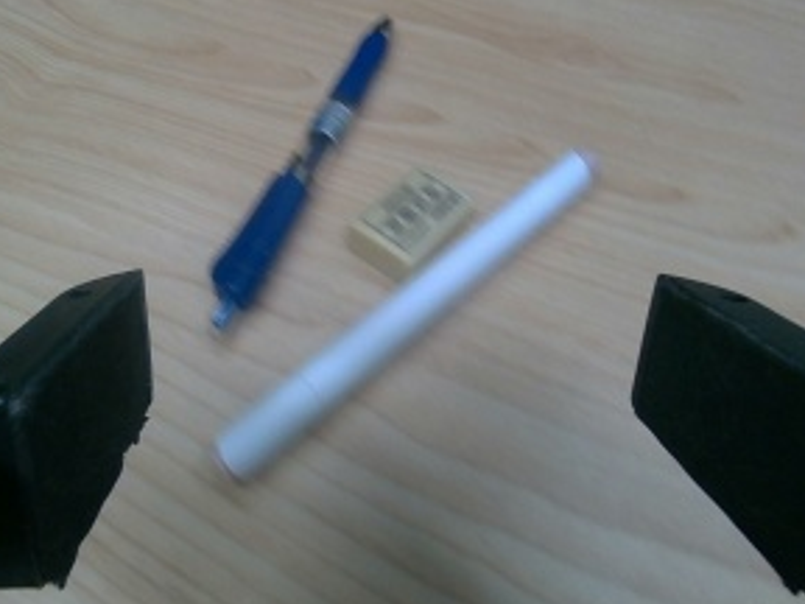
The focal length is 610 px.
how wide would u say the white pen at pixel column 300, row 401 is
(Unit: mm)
roughly 12 mm

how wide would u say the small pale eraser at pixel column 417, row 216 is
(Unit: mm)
roughly 23 mm

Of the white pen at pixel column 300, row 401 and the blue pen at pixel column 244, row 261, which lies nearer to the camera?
the white pen

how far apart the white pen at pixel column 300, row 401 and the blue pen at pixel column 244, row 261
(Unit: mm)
roughly 46 mm

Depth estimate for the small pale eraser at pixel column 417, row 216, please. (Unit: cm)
roughly 17.5 cm

